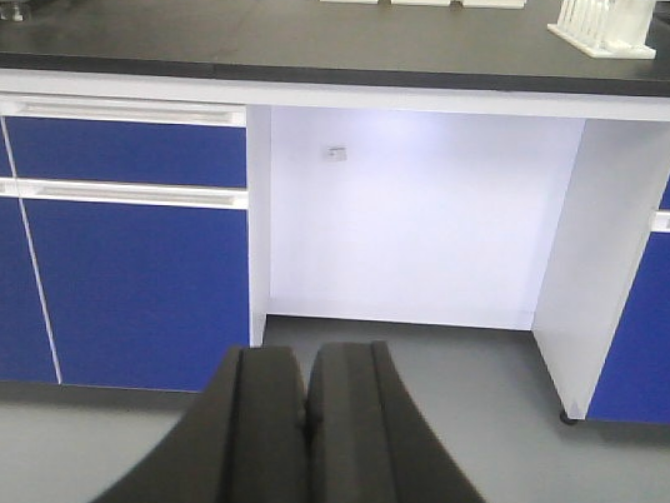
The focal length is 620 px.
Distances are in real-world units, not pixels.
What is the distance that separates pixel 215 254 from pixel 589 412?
0.760 meters

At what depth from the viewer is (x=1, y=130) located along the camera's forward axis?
38.03 inches

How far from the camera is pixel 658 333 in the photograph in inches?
44.18

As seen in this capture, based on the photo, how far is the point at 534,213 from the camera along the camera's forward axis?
139.2cm

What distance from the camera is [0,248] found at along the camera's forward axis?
1073 mm

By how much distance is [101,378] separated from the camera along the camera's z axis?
1.227 meters

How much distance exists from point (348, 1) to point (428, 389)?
0.860 m

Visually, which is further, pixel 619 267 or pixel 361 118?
pixel 361 118

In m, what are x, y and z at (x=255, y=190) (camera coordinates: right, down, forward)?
(-0.144, -0.110, 1.117)

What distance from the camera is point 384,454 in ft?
0.277

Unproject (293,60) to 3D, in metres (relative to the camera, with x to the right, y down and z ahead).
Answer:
(-0.063, -0.290, 0.931)

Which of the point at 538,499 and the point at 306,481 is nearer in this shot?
the point at 306,481

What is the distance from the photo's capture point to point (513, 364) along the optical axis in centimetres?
142.9

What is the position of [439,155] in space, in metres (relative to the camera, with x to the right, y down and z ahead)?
(0.224, -0.205, 1.331)

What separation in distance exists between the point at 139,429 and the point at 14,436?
234 mm

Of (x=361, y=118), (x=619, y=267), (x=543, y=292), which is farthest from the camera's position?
(x=543, y=292)

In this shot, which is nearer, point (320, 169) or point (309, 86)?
point (309, 86)

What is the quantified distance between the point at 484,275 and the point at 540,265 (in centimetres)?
12.6

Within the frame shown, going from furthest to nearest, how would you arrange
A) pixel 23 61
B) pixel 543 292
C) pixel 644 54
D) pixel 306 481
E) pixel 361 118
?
pixel 543 292 → pixel 361 118 → pixel 644 54 → pixel 23 61 → pixel 306 481

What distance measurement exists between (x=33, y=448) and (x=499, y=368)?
0.974 metres

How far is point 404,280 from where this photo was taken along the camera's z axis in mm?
1498

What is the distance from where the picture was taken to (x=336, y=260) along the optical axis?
4.841ft

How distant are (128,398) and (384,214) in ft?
2.225
